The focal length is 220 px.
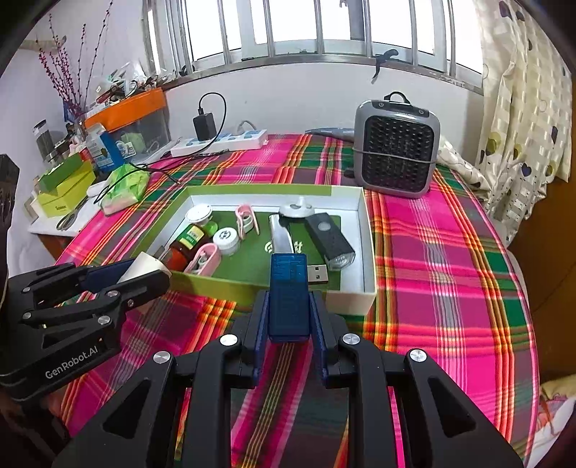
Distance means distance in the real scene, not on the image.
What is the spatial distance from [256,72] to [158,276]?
0.63 meters

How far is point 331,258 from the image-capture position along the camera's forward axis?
0.19 metres

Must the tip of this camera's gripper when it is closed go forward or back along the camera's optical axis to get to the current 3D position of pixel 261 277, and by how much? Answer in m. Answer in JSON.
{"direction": "forward", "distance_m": 0.079}

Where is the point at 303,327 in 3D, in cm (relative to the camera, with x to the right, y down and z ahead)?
(0.8, 4.3, 10.6)

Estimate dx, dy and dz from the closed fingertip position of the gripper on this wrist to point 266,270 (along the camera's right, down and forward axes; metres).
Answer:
(-0.021, -0.008, 0.084)

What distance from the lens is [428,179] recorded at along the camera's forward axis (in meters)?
0.25

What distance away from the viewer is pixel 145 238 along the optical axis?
21.6 cm

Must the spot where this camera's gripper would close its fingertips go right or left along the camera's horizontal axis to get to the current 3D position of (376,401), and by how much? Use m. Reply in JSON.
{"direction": "right", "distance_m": 0.025}

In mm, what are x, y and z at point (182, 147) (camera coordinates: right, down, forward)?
(-263, -237, 480)

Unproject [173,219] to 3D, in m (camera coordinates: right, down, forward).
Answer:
(-0.149, -0.030, 0.265)

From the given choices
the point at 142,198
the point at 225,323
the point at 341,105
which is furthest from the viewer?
the point at 341,105

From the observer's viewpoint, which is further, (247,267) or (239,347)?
(247,267)

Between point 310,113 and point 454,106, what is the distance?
1.531 ft

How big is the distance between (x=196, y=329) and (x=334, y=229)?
0.16 metres

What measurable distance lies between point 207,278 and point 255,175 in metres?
0.23

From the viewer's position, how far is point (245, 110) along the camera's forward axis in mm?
588

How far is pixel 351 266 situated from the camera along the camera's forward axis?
20.7cm

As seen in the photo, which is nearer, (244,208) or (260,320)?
(260,320)

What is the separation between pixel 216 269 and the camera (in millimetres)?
219

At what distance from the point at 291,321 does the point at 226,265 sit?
0.433 ft

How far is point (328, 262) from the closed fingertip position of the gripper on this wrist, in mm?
75

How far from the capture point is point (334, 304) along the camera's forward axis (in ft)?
0.54

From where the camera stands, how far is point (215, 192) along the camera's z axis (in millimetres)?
286

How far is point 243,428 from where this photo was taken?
11.3 centimetres

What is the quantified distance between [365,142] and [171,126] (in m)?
0.70

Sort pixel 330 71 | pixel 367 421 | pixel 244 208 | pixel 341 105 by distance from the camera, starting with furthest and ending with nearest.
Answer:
pixel 341 105 > pixel 330 71 > pixel 244 208 > pixel 367 421

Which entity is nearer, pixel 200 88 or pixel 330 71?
pixel 330 71
